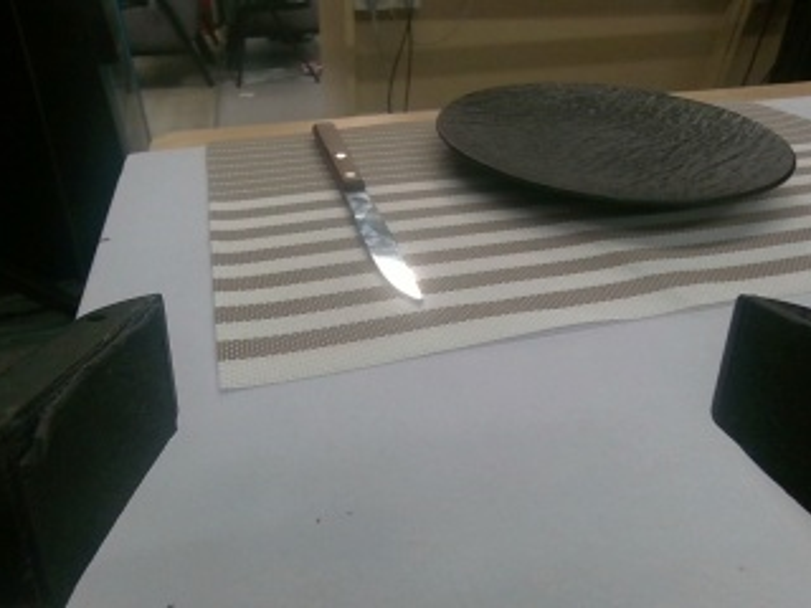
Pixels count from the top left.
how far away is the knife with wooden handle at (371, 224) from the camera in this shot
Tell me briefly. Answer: I'd estimate 28.1 centimeters.
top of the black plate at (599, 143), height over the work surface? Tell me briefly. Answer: Its top is 2.2 centimeters up.
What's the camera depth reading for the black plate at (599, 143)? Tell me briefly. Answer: Its depth is about 36.6 centimeters.
